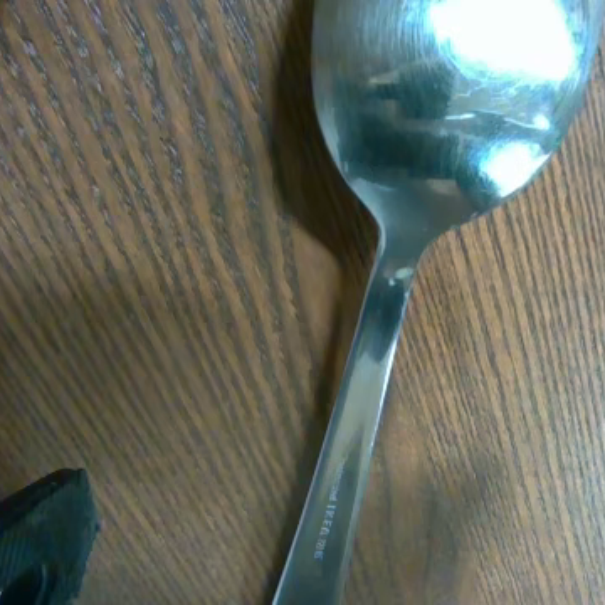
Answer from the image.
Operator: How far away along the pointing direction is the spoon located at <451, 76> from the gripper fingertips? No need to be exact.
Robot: 0.01 meters
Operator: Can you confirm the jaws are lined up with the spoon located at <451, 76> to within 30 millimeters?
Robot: no
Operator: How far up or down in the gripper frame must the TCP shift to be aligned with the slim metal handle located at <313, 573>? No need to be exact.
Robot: down 0.04 meters
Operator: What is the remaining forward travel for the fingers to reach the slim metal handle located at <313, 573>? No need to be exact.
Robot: 0.02 meters
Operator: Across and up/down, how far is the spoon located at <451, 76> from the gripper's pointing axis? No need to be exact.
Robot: right 0.01 meters, up 0.07 meters
